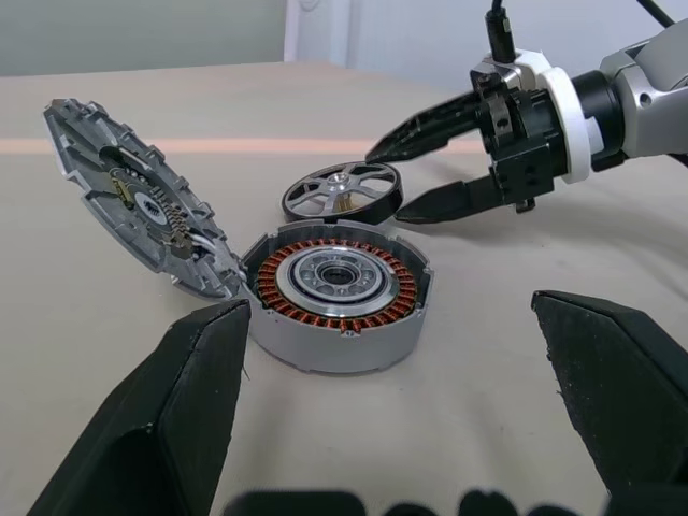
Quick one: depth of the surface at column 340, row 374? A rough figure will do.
163mm.
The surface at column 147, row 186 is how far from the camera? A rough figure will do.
150mm.
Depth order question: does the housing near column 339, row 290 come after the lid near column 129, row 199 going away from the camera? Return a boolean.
True
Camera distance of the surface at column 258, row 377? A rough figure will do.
157mm.
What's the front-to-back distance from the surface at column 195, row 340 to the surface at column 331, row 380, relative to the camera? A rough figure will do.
85mm.
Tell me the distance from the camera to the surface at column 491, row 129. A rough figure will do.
235mm.
